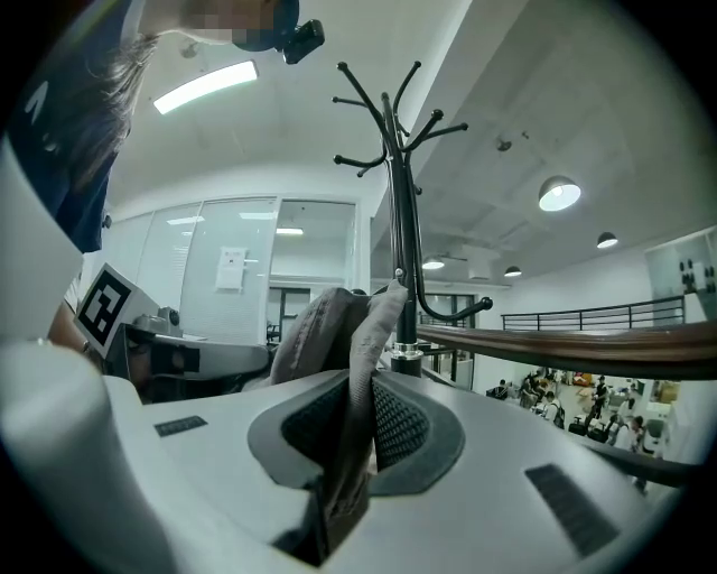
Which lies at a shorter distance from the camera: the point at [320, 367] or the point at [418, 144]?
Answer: the point at [320, 367]
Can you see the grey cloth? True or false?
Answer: true
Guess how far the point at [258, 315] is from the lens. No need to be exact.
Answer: 61 inches
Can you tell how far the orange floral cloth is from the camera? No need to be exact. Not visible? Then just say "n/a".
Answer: n/a
